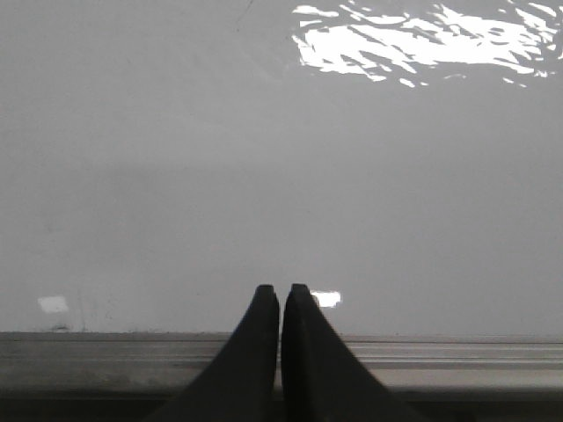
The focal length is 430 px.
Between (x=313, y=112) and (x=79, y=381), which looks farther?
(x=313, y=112)

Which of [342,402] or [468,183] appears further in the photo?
[468,183]

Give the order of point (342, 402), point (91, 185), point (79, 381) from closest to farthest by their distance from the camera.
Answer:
point (342, 402) → point (79, 381) → point (91, 185)

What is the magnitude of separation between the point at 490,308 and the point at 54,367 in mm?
152

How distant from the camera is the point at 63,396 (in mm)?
142

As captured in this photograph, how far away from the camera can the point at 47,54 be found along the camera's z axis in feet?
0.562

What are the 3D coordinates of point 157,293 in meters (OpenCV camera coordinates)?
(-0.045, 0.037, 0.157)

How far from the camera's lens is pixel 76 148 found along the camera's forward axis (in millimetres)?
165

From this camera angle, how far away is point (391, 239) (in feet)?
0.525

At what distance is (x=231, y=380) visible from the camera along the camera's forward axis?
0.070m

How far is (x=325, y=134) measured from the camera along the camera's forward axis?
166mm

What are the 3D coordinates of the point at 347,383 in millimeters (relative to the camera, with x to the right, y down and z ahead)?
(10, 31, 70)

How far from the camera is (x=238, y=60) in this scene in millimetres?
170

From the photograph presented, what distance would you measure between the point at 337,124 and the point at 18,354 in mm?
139

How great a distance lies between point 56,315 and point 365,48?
0.152 metres

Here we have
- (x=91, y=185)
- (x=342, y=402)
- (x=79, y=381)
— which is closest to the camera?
(x=342, y=402)

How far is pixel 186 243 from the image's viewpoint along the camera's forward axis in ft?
0.524

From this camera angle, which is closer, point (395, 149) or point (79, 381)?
point (79, 381)

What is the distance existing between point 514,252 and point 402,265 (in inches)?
1.62

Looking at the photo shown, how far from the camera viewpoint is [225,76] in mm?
170

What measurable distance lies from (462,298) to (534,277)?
0.028 m

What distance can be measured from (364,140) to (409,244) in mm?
43

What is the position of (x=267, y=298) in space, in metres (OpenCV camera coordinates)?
(-0.003, 0.025, 0.103)
